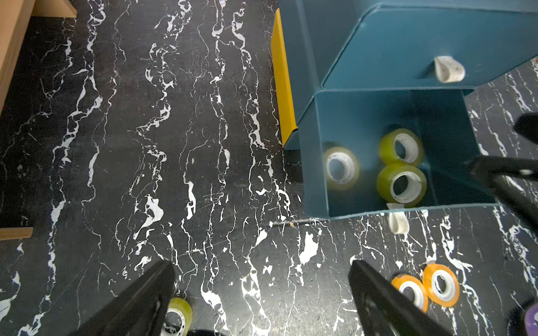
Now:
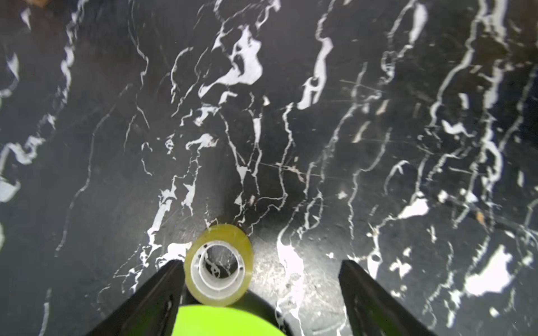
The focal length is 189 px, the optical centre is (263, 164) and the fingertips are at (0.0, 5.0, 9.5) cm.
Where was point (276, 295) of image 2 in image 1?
[211, 323]
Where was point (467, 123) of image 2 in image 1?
[266, 187]
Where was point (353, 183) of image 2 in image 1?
[228, 240]
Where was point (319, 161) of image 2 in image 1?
[207, 239]
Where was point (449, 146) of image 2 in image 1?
[263, 200]
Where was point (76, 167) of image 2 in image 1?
[70, 317]
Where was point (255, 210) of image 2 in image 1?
[183, 282]
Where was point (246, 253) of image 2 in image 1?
[184, 308]
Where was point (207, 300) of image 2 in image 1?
out of view
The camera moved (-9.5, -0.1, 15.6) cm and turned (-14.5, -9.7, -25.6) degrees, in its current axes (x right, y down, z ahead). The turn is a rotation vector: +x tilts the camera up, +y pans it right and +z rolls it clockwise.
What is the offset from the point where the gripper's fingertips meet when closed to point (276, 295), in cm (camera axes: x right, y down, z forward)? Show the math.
Match in image 1: (211, 323)
Lens distortion: small
Corrected for the turn = (211, 323) rotated by (14.5, 9.7, 25.6) degrees = (206, 227)
Disparity in x = 206 - 276 = -70 px
Pixels from centre = 206 - 263 = -57 px
Depth = (focal length · move right - pixels from centre · move ahead) / disparity = (189 · (-9.5) - (-57) · 15.6) / (-70) = (-1795.5 - (-889.2)) / (-70) = -906.3 / (-70) = 12.9 cm
Right of the camera ≈ 0.9 cm
Down from the camera ≈ 8.4 cm
Offset = (right, down, depth) - fingertips = (0.9, 8.4, 12.9) - (0.0, 5.0, 9.5) = (0.9, 3.4, 3.4) cm
If I closed now, would that point be between the fingertips? no
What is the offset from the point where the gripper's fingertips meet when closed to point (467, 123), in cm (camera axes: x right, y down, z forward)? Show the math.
Match in image 1: (266, 187)
Lens distortion: small
Corrected for the turn = (266, 187) rotated by (14.5, 9.7, 25.6) degrees = (298, 147)
Disparity in x = 298 - 467 = -169 px
Pixels from centre = 298 - 263 = 35 px
Depth = (focal length · move right - pixels from centre · move ahead) / disparity = (189 · (-9.5) - 35 · 15.6) / (-169) = (-1795.5 - 546) / (-169) = -2341.5 / (-169) = 13.9 cm
Right of the camera ≈ 15.1 cm
Down from the camera ≈ -2.8 cm
Offset = (right, down, depth) - fingertips = (15.1, -2.8, 13.9) - (0.0, 5.0, 9.5) = (15.1, -7.8, 4.4) cm
If I closed now, would that point be between the fingertips? no
